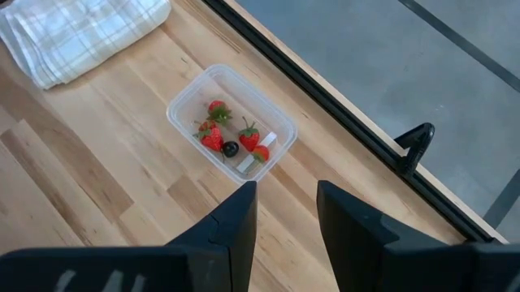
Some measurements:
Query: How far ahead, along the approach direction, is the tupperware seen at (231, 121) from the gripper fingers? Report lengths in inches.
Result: 13.0
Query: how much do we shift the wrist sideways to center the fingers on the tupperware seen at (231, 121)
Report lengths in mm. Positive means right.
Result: -65
